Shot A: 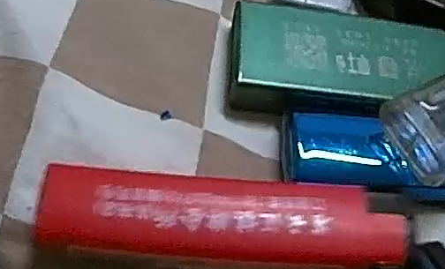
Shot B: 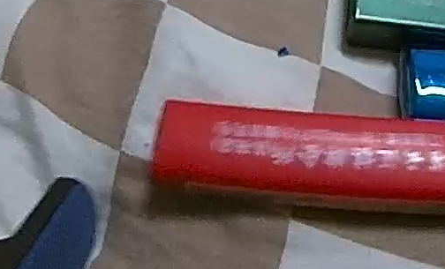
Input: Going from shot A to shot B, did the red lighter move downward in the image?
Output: no
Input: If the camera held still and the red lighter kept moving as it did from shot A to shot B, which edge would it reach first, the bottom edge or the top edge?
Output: the top edge
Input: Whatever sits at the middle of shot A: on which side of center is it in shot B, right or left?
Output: right
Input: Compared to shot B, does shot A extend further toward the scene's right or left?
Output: right
